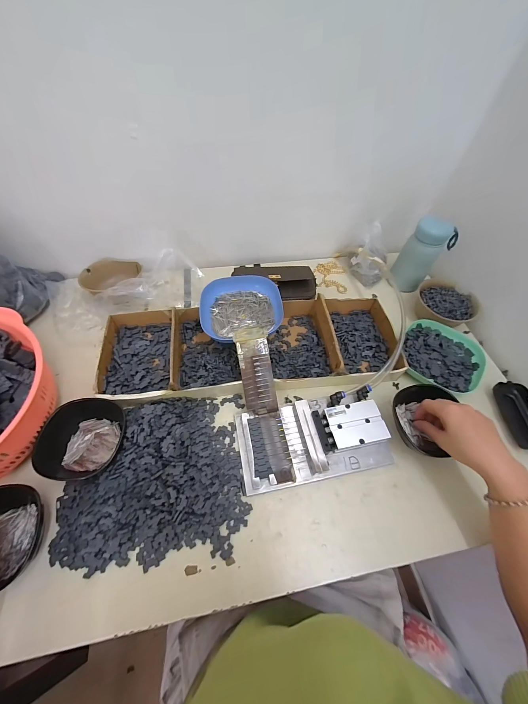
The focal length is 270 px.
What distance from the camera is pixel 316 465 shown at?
37.7 cm

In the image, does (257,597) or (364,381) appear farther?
(364,381)

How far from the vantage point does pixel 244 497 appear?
0.375 meters

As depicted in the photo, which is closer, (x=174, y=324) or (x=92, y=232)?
(x=174, y=324)

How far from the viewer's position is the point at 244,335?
433 mm

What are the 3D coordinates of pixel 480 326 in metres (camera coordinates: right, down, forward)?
(0.432, -0.052, 0.542)

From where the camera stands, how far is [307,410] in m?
0.421

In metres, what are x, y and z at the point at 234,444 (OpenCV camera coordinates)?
(-0.046, 0.142, 0.417)

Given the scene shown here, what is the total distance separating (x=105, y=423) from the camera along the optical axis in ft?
1.347

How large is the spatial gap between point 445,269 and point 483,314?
0.509 ft

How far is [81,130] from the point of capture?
52.5cm

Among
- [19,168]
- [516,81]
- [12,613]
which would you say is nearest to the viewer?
[12,613]

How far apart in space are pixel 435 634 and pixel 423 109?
120.6cm

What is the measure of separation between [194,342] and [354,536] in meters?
0.390

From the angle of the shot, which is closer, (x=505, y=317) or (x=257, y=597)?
(x=257, y=597)

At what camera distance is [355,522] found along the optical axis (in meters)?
0.364

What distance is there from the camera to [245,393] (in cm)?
42.2

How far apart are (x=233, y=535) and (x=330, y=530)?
0.127m

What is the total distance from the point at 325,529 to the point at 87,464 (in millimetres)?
333

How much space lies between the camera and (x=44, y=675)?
65.7 cm

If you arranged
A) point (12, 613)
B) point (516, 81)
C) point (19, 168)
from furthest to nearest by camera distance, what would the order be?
point (19, 168), point (516, 81), point (12, 613)

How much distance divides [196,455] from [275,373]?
0.181 metres

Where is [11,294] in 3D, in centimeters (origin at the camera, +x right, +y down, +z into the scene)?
(-43.3, -9.8, 46.6)
